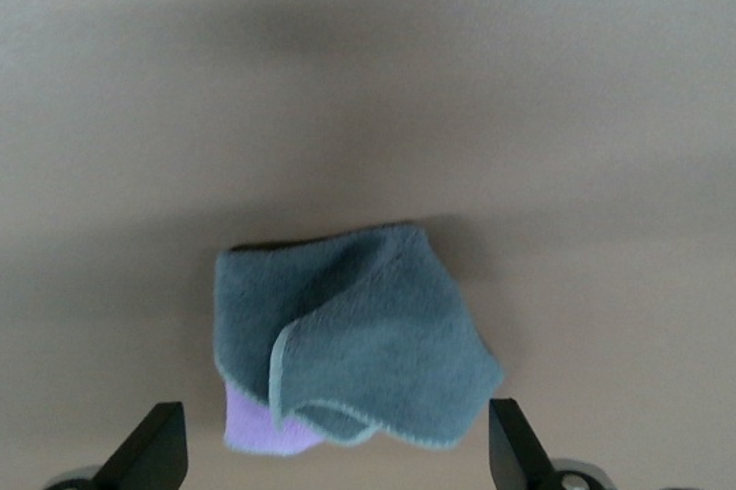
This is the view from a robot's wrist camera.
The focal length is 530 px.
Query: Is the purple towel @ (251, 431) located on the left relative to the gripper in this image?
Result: Yes
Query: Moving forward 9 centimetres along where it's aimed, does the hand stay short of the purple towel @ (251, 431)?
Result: Yes
